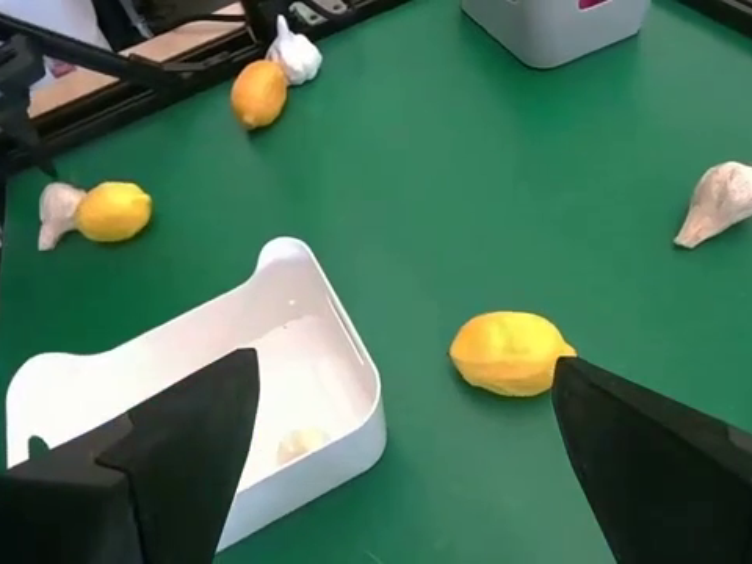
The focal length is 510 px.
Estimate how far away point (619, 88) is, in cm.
45.2
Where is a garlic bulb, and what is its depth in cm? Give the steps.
Location: (729, 201)
Endpoints: (701, 176), (729, 226)
Size in pixels = √((729 - 701)² + (226 - 176)²) = 57 px
Actual size ≈ 3.7 cm
Distance = focal length × actual size / size in pixels = 510 × 3.7 / 57 = 33.1 cm
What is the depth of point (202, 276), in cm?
42.6
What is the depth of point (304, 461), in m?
0.24
